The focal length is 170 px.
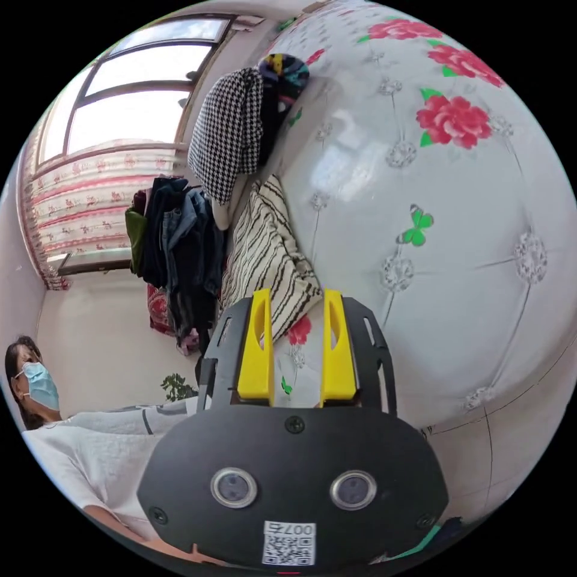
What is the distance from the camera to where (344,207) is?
0.160 m

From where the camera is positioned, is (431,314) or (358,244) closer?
(431,314)

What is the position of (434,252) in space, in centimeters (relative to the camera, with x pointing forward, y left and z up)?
(9.6, -10.7, 3.2)

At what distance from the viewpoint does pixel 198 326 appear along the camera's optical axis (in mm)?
824

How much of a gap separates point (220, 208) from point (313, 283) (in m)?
0.392

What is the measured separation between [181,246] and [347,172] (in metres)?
0.499

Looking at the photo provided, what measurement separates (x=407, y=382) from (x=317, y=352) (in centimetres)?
11.8

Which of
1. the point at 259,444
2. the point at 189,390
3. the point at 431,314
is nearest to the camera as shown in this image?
the point at 259,444

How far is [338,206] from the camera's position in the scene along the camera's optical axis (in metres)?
0.167

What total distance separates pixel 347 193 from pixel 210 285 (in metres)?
0.633

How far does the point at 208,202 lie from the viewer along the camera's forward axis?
494 millimetres

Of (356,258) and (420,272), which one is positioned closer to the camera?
(420,272)

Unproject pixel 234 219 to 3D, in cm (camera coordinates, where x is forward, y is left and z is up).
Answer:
(47.5, 17.5, 23.1)

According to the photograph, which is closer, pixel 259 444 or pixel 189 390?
pixel 259 444

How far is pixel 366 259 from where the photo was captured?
147 mm

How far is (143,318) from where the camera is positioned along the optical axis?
4.378 ft

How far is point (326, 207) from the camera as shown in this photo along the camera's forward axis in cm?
18.0

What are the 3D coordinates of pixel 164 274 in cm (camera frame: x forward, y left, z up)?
(45.9, 41.5, 6.6)

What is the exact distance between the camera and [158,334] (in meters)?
1.353

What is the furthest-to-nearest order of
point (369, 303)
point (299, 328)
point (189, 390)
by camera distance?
point (189, 390) > point (299, 328) > point (369, 303)

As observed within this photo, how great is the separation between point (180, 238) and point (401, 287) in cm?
53.6

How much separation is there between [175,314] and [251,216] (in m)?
0.682

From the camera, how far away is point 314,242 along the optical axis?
0.204 meters
